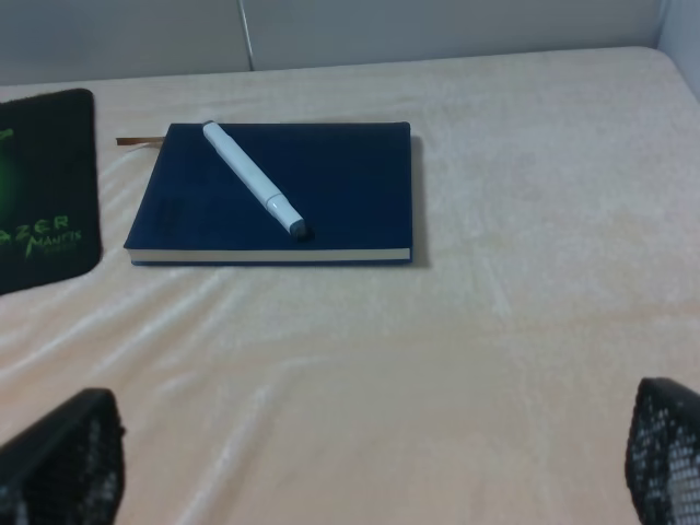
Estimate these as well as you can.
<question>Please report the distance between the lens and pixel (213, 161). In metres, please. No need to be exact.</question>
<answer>0.55 metres</answer>
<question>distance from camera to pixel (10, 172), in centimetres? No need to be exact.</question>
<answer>57 centimetres</answer>
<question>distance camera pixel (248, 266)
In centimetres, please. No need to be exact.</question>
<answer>49 centimetres</answer>
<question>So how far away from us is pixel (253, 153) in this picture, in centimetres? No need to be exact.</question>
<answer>56 centimetres</answer>
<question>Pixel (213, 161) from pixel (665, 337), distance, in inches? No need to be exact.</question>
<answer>14 inches</answer>
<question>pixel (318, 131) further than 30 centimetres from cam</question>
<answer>Yes</answer>
